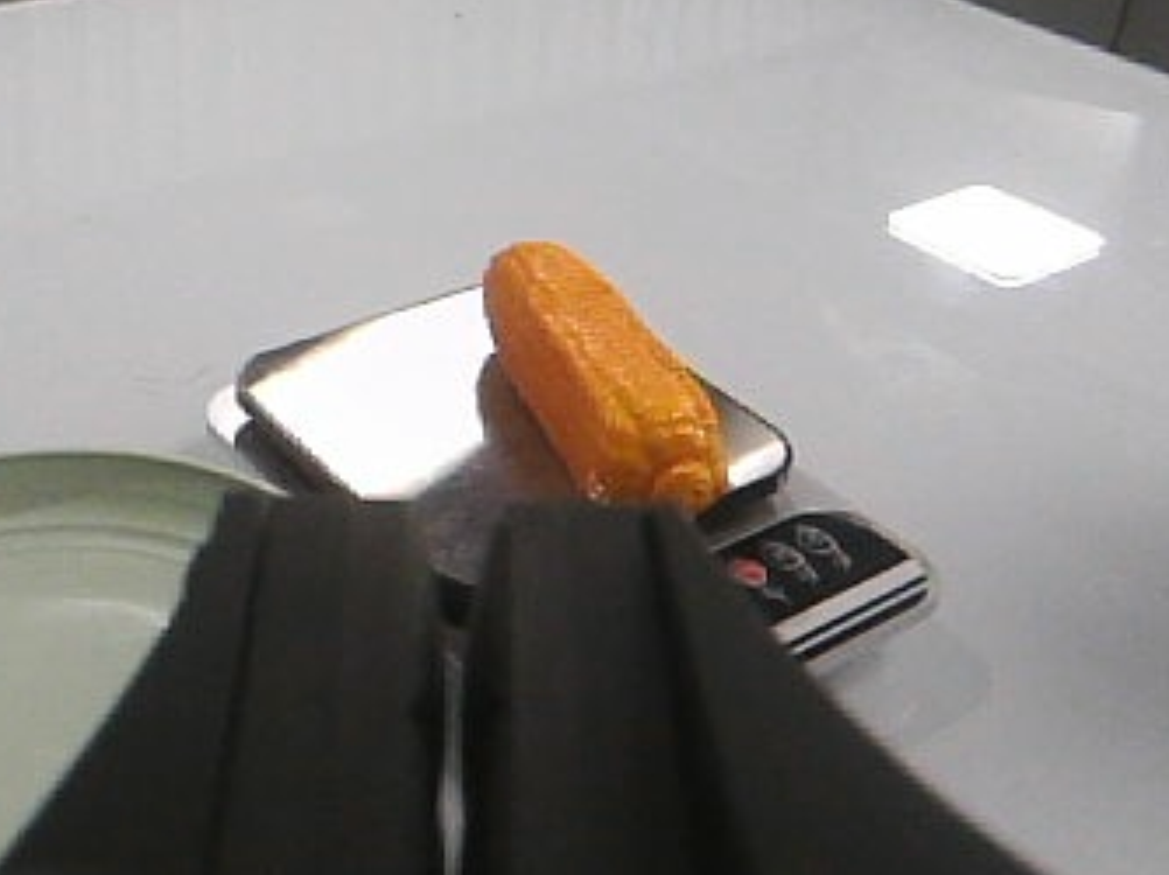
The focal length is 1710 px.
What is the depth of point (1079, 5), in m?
1.20
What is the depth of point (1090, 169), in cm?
83.5
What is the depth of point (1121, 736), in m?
0.48
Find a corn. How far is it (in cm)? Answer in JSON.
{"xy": [631, 421], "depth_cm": 48.0}
